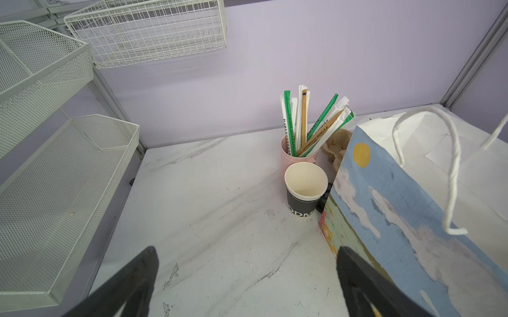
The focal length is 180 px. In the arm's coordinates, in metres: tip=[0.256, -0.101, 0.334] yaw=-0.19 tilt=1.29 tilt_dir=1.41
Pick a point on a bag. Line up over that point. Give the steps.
Bag: pixel (385, 217)
Where the gripper would land: below the picture
Error right in the picture ≈ 0.153 m
Error up in the picture ≈ 0.071 m
Picture right, in the arm's axes = (cos(yaw), sin(yaw)) = (cos(-0.19), sin(-0.19)) = (0.982, -0.189)
Picture up, in the arm's axes = (-sin(yaw), cos(yaw)) = (0.189, 0.982)
Move = error right × picture right + error up × picture up = 0.153 × (0.982, -0.189) + 0.071 × (0.189, 0.982) = (0.164, 0.041) m
Goal = tip + move = (0.256, -0.101) + (0.164, 0.041) = (0.420, -0.060) m
Distance to move = √(0.164² + 0.041²) = 0.169 m
Lined up to begin with (within 0.02 m)? 0.169 ≥ 0.02, so no
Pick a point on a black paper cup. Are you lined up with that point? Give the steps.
Black paper cup: pixel (305, 177)
Where the gripper would land: below the picture
Error right in the picture ≈ 0.115 m
Error up in the picture ≈ 0.235 m
Picture right, in the arm's axes = (cos(yaw), sin(yaw)) = (cos(-0.19), sin(-0.19)) = (0.982, -0.189)
Picture up, in the arm's axes = (-sin(yaw), cos(yaw)) = (0.189, 0.982)
Move = error right × picture right + error up × picture up = 0.115 × (0.982, -0.189) + 0.235 × (0.189, 0.982) = (0.157, 0.209) m
Goal = tip + move = (0.256, -0.101) + (0.157, 0.209) = (0.413, 0.108) m
Distance to move = √(0.157² + 0.209²) = 0.261 m
Lined up (within 0.02 m)? 0.261 ≥ 0.02, so no
